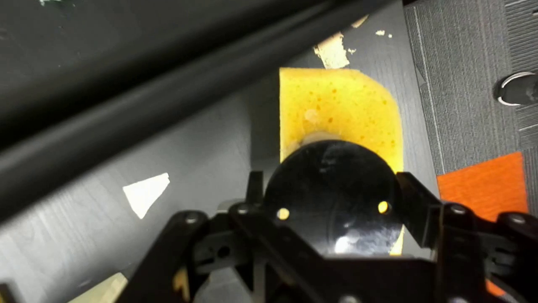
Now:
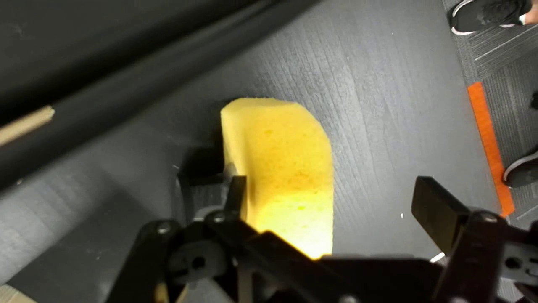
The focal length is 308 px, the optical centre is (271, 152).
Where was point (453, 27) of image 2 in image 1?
[500, 97]
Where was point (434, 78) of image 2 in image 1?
hidden
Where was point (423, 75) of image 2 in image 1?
hidden
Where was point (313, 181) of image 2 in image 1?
hidden
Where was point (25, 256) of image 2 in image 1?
[133, 259]
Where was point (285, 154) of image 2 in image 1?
hidden
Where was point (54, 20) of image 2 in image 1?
[181, 134]
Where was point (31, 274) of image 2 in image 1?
[134, 270]
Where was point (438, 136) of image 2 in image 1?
hidden
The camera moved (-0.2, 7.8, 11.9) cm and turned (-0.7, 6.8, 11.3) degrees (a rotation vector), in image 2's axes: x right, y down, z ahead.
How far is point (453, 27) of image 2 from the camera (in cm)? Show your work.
In image 1: (500, 97)
Lens distortion: small
With the camera's turn undone = (500, 97) rotated by (0.7, -6.8, -11.3) degrees = (434, 60)
Shift in y = 60 - 27 = 33 px
Pixels from centre = 60 - 152 = -92 px
Depth = (focal length · move down - pixels from centre · move ahead) / shift = (308 · 7.8 - (-92) · 11.9) / 33 = (2402.4 - (-1094.8)) / 33 = 3497.2 / 33 = 106.0 cm
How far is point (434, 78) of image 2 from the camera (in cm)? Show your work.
In image 1: hidden, so can't triangulate
Estimated depth ≈ 24.7 cm
